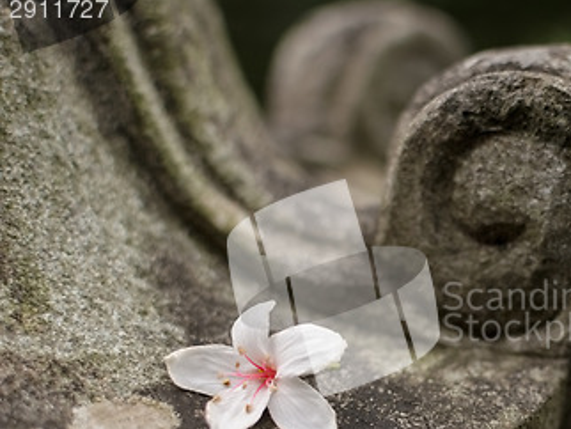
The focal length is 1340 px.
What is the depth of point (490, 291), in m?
0.440
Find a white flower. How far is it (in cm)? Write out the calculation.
Pixel: (263, 378)
Edges: (167, 367), (328, 403)
Apparent span = √((328 - 167)² + (403 - 367)²) = 165 px
True span ≈ 4.9 cm
Depth = focal length × true span / apparent span = 1340 × 4.9 / 165 = 39.8 cm
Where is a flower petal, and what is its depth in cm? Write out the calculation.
Pixel: (203, 367)
Edges: (167, 369), (234, 366)
Apparent span = √((234 - 167)² + (369 - 366)²) = 67 px
True span ≈ 2.0 cm
Depth = focal length × true span / apparent span = 1340 × 2.0 / 67 = 40.0 cm
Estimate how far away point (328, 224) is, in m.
0.471
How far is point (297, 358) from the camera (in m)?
0.401
